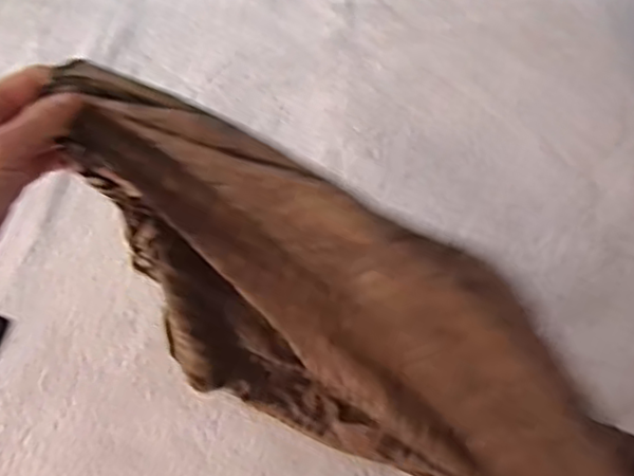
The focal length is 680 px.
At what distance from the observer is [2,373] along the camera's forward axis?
0.647 m

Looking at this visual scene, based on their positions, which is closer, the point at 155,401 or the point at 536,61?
the point at 155,401

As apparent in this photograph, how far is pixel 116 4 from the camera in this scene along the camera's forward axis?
88.2cm

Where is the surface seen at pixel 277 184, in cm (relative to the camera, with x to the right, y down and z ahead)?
(-2.1, -2.9, 37.3)

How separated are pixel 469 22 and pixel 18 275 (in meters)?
0.570

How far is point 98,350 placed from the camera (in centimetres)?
63.7

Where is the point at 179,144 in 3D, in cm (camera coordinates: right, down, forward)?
(-7.7, -5.2, 38.3)

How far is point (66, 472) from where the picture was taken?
0.592 metres

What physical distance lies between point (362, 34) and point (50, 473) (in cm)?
56.4

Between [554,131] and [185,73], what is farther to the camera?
[185,73]

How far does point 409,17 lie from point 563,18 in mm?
182

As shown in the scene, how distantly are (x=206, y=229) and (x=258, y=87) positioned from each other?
0.376m

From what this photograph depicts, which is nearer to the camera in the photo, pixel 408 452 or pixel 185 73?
pixel 408 452

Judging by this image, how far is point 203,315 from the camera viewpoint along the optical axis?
533mm

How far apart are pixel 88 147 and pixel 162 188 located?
0.050 meters

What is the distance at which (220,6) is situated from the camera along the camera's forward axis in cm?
85.7

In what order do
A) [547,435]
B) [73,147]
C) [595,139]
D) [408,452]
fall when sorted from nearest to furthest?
[547,435] → [73,147] → [408,452] → [595,139]

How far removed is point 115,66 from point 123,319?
343 millimetres

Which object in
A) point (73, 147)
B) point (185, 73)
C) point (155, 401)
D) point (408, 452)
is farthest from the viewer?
point (185, 73)

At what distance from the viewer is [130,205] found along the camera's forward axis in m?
0.468

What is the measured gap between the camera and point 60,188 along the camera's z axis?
29.27 inches

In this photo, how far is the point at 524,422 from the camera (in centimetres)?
30.7

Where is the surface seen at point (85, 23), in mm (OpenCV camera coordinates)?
(-290, -269, 864)
